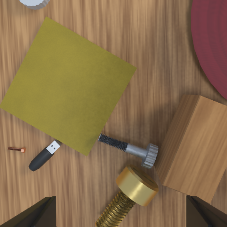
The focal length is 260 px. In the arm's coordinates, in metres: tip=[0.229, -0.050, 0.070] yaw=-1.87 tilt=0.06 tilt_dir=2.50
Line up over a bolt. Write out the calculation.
Bolt: at (134, 150)
Spot straight below the gripper: (122, 149)
Error right in the image ≈ 0.011 m
Error up in the image ≈ 0.003 m
Image right, in the arm's axes = (cos(yaw), sin(yaw)) = (cos(-1.87), sin(-1.87)) = (-0.295, -0.956)
Image up, in the arm's axes = (-sin(yaw), cos(yaw)) = (0.956, -0.295)
Move = error right × image right + error up × image up = 0.011 × (-0.295, -0.956) + 0.003 × (0.956, -0.295) = (0.000, -0.011) m
Target = tip + move = (0.229, -0.050) + (0.000, -0.011) = (0.229, -0.061) m
Distance to move = √(0.000² + (-0.011)²) = 0.011 m
Lined up before moving (within 0.02 m)? 0.011 < 0.02, so yes
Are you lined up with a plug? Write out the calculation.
Plug: at (44, 156)
Spot straight below the gripper: (122, 149)
Error right in the image ≈ -0.078 m
Error up in the image ≈ -0.004 m
Image right, in the arm's axes = (cos(yaw), sin(yaw)) = (cos(-1.87), sin(-1.87)) = (-0.295, -0.956)
Image up, in the arm's axes = (-sin(yaw), cos(yaw)) = (0.956, -0.295)
Move = error right × image right + error up × image up = -0.078 × (-0.295, -0.956) + (-0.004) × (0.956, -0.295) = (0.019, 0.076) m
Target = tip + move = (0.229, -0.050) + (0.019, 0.076) = (0.248, 0.026) m
Distance to move = √(0.019² + 0.076²) = 0.078 m
Lined up (within 0.02 m)? 0.078 ≥ 0.02, so no
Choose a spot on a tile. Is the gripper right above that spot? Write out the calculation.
Tile: at (67, 86)
Spot straight below the gripper: (122, 149)
Error right in the image ≈ -0.054 m
Error up in the image ≈ 0.064 m
Image right, in the arm's axes = (cos(yaw), sin(yaw)) = (cos(-1.87), sin(-1.87)) = (-0.295, -0.956)
Image up, in the arm's axes = (-sin(yaw), cos(yaw)) = (0.956, -0.295)
Move = error right × image right + error up × image up = -0.054 × (-0.295, -0.956) + 0.064 × (0.956, -0.295) = (0.077, 0.033) m
Target = tip + move = (0.229, -0.050) + (0.077, 0.033) = (0.306, -0.017) m
Distance to move = √(0.077² + 0.033²) = 0.084 m
Lined up (within 0.02 m)? 0.084 ≥ 0.02, so no
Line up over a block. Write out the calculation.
Block: at (198, 146)
Spot straight below the gripper: (122, 149)
Error right in the image ≈ 0.059 m
Error up in the image ≈ 0.015 m
Image right, in the arm's axes = (cos(yaw), sin(yaw)) = (cos(-1.87), sin(-1.87)) = (-0.295, -0.956)
Image up, in the arm's axes = (-sin(yaw), cos(yaw)) = (0.956, -0.295)
Move = error right × image right + error up × image up = 0.059 × (-0.295, -0.956) + 0.015 × (0.956, -0.295) = (-0.003, -0.061) m
Target = tip + move = (0.229, -0.050) + (-0.003, -0.061) = (0.226, -0.111) m
Distance to move = √((-0.003)² + (-0.061)²) = 0.061 m
Lined up before moving (within 0.02 m)? 0.061 ≥ 0.02, so no
